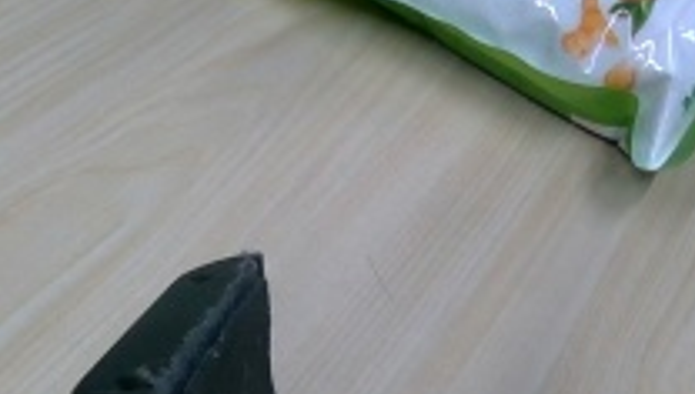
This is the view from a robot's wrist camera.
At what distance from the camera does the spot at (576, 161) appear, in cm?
Close to 23.3 centimeters.
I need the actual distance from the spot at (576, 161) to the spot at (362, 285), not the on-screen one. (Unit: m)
Around 0.086 meters.
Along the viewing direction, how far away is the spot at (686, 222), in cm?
Estimated at 21.6 centimeters.
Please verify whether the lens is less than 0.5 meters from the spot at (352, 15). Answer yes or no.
Yes
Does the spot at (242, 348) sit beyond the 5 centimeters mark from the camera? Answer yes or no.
Yes
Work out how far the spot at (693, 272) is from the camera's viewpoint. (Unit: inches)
It's about 8.0 inches away.
